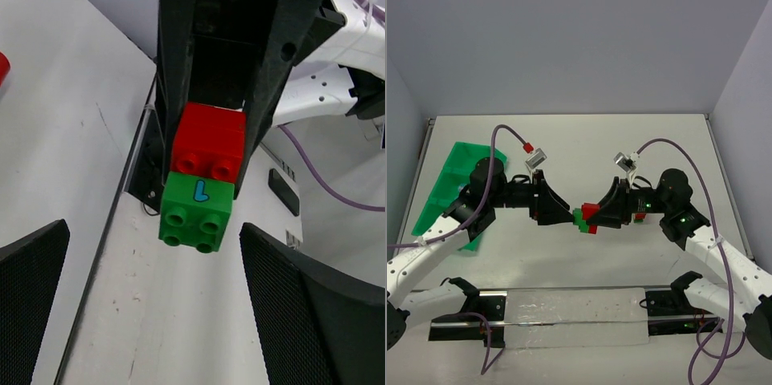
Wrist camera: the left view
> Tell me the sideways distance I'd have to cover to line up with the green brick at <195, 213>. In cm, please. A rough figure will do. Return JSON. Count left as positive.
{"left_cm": -2}
